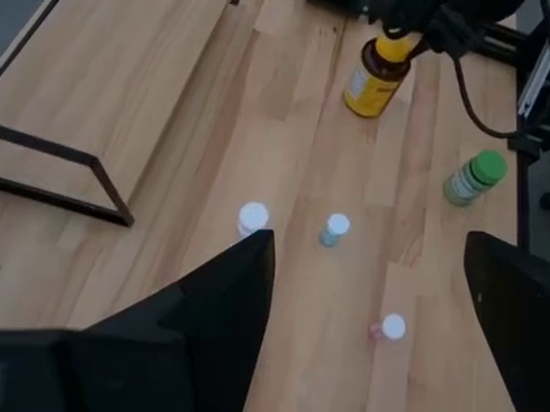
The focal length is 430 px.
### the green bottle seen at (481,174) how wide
1.7 inches.

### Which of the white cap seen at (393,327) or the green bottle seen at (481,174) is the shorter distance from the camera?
The white cap.

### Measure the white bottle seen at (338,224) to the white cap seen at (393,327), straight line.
5.2 inches.

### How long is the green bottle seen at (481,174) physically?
3.9 inches.

